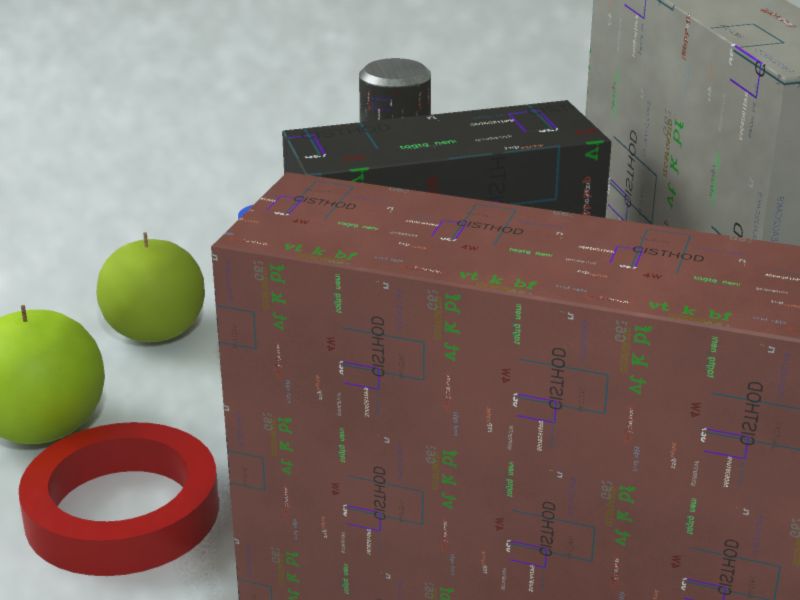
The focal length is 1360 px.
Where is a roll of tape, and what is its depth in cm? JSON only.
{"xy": [121, 537], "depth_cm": 70.5}
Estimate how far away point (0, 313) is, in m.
0.95
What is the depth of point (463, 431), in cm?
42.3
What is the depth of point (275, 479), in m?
0.46
